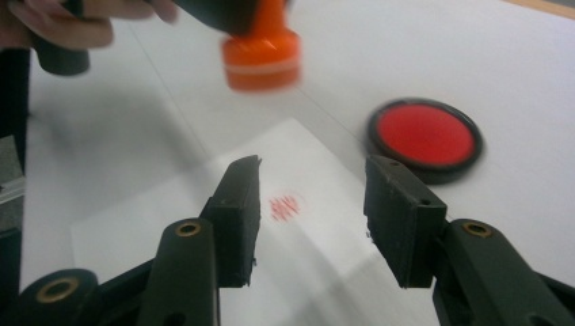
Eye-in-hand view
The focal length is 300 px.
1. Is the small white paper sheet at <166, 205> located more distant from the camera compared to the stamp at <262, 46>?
yes
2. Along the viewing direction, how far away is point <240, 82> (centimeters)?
9.3 cm
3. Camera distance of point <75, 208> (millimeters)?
171 mm
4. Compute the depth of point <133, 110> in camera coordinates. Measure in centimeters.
23.4 cm
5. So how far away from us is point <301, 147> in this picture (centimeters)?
19.4 cm
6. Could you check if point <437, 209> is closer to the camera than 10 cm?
yes
